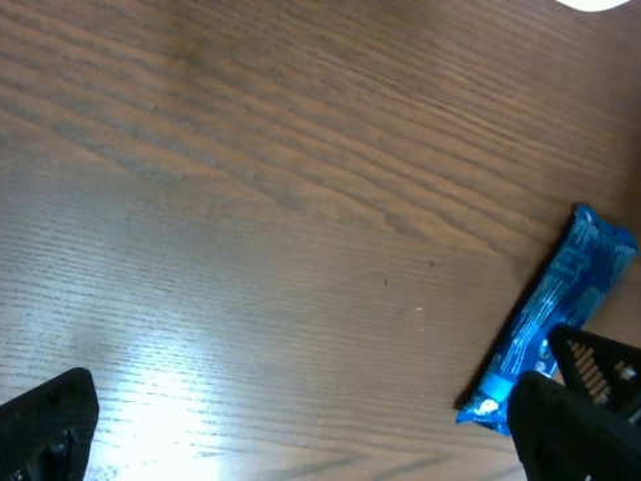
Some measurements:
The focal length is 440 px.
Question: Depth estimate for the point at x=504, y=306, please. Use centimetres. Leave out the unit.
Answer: 35.7

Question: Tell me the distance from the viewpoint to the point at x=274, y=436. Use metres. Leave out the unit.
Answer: 0.317

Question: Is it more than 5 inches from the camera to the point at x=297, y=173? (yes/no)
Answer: yes

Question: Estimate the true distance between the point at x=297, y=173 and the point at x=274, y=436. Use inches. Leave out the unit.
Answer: 7.6

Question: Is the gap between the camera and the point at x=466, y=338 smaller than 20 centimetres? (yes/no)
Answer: no

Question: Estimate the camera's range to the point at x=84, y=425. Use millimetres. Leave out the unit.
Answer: 95

